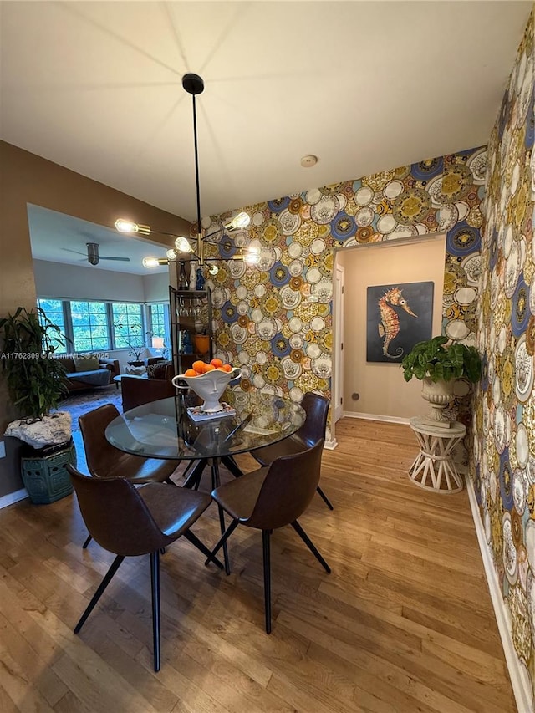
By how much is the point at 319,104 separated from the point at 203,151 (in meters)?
0.98

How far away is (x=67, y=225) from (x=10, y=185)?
1976 mm

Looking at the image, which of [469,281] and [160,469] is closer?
[160,469]

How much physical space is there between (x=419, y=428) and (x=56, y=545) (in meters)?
2.72

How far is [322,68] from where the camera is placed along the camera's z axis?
1593 mm

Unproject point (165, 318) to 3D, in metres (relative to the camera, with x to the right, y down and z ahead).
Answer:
(-2.94, -1.08, 8.31)

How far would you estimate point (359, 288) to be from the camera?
4.18 meters

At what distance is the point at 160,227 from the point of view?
11.6 feet

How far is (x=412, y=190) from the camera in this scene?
2604 mm

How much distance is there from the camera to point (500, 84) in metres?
1.71

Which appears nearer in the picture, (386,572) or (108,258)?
(386,572)

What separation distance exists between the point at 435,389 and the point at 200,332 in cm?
268

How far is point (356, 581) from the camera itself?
5.11 feet

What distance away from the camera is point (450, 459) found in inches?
94.0

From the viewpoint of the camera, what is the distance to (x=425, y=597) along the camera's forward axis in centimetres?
146

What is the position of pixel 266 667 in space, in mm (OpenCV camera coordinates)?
(-5, 1260, 1171)

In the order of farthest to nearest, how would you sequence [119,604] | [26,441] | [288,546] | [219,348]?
[219,348]
[26,441]
[288,546]
[119,604]

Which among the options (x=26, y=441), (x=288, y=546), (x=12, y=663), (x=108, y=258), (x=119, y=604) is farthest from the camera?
(x=108, y=258)

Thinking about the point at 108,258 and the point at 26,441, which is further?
the point at 108,258

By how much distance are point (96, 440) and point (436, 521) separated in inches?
92.8

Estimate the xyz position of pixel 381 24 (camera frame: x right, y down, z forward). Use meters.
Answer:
(0.54, -1.56, 1.36)

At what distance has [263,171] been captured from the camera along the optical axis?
266 centimetres

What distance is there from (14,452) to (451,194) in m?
4.21
